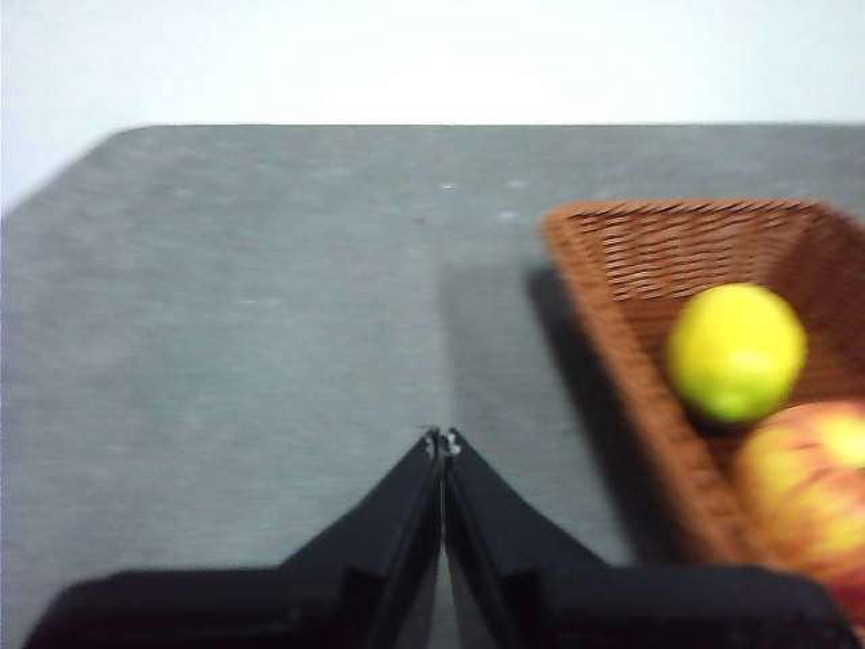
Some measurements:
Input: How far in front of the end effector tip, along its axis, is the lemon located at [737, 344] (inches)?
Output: 5.2 inches along the approach axis.
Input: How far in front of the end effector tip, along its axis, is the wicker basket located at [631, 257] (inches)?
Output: 10.3 inches along the approach axis.
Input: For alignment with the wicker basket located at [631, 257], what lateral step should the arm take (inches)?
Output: 4.7 inches to the right, roughly.
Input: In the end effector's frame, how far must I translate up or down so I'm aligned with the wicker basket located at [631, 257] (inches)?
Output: Move the gripper 0.9 inches down.
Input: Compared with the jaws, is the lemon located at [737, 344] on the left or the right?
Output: Right, that's it.
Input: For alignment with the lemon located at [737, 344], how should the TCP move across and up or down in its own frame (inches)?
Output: It's 5.0 inches to the right and 1.2 inches down in the gripper's frame.
